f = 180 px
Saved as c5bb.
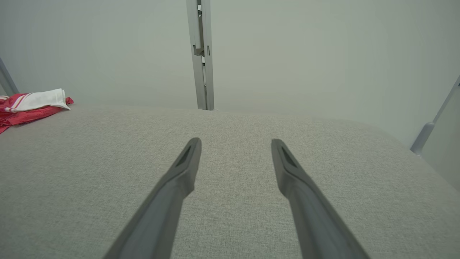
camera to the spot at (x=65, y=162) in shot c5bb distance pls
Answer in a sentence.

The camera's distance to the spot at (x=65, y=162) in shot c5bb comes out to 28.7 cm.

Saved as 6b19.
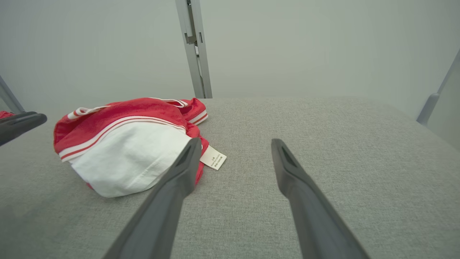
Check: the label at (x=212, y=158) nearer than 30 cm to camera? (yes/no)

yes

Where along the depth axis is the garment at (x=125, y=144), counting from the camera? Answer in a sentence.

In camera coordinates, the garment at (x=125, y=144) has a depth of 21.4 cm.

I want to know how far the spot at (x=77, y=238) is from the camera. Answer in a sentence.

The spot at (x=77, y=238) lies at roughly 18.4 cm from the camera.

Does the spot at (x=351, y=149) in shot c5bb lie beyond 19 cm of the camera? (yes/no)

yes

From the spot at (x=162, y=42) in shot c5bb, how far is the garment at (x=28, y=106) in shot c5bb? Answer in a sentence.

The real-world distance between the spot at (x=162, y=42) in shot c5bb and the garment at (x=28, y=106) in shot c5bb is approximately 45.1 cm.

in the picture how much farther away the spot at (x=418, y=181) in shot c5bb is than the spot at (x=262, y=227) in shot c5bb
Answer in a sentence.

Compared with the spot at (x=262, y=227) in shot c5bb, the spot at (x=418, y=181) in shot c5bb is farther from the lens by 6.4 cm.

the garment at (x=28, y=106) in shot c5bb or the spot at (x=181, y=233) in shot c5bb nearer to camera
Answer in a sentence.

Between the garment at (x=28, y=106) in shot c5bb and the spot at (x=181, y=233) in shot c5bb, the one that comes first in depth is the spot at (x=181, y=233) in shot c5bb.

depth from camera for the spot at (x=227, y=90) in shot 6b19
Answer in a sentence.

The spot at (x=227, y=90) in shot 6b19 has a depth from the camera of 76.2 cm.

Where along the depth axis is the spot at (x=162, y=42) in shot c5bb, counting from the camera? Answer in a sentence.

Relative to the camera, the spot at (x=162, y=42) in shot c5bb sits at a depth of 68.1 cm.

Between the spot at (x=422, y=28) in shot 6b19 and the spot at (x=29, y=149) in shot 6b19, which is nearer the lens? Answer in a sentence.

Comparing the spot at (x=29, y=149) in shot 6b19 and the spot at (x=422, y=28) in shot 6b19, the smaller distance from the camera belongs to the spot at (x=29, y=149) in shot 6b19.

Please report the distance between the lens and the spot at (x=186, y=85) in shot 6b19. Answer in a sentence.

By my estimate, the spot at (x=186, y=85) in shot 6b19 is 76.4 cm from the camera.

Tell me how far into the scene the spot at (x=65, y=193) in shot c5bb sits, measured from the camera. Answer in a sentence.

Looking through the camera, the spot at (x=65, y=193) in shot c5bb is about 23.5 cm away.

